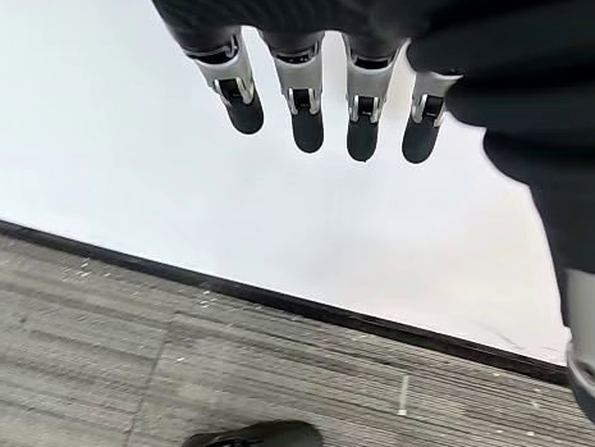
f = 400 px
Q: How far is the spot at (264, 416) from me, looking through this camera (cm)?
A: Approx. 53.6cm
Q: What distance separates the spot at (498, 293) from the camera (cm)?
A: Approx. 35.7cm
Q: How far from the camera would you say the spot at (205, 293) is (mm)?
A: Approx. 596mm
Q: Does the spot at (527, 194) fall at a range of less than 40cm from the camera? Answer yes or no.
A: Yes
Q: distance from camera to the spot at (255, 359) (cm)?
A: Approx. 56.3cm
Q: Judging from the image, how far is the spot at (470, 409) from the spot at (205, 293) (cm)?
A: Approx. 42.4cm
